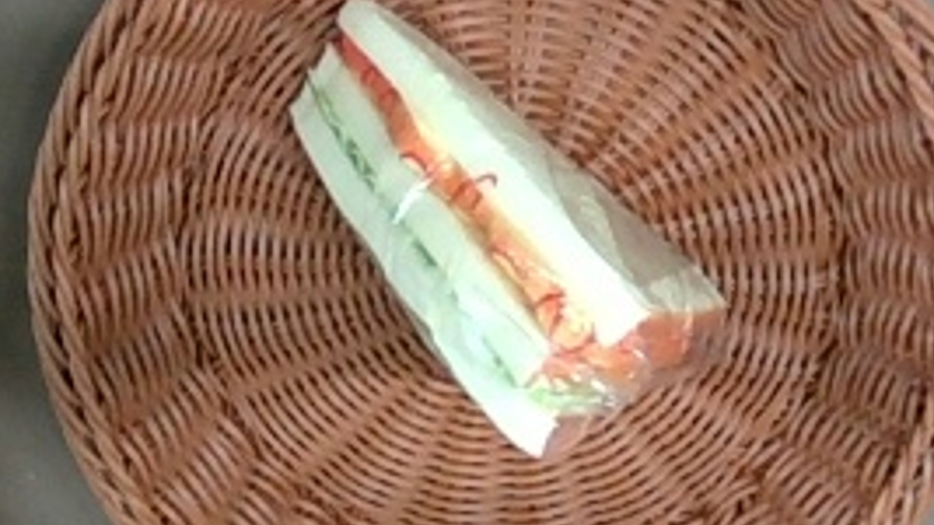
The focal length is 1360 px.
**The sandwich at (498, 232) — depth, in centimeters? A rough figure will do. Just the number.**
36

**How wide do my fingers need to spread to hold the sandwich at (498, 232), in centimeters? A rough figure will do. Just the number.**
6

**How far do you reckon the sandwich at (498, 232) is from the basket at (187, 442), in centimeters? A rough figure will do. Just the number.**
16

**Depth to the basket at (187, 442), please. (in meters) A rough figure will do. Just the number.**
0.46

